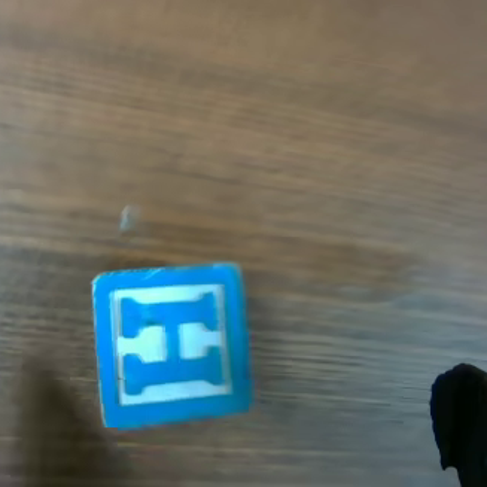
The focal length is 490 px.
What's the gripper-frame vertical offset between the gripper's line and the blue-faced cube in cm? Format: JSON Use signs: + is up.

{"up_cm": 1.3}

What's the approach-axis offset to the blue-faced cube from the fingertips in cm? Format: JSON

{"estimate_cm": 0.9}

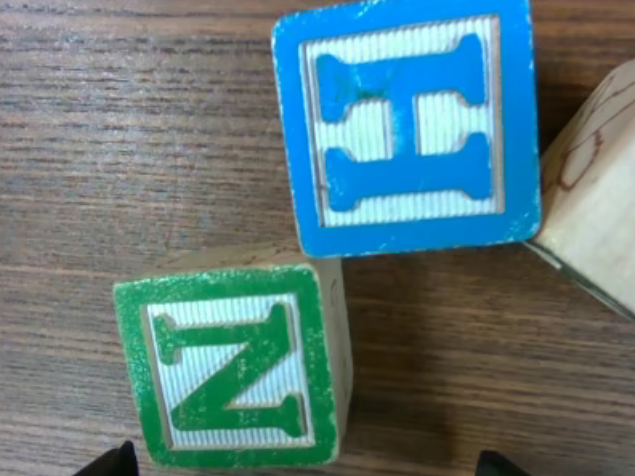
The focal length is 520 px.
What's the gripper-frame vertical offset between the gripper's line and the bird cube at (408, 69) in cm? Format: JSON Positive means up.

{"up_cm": 6.9}

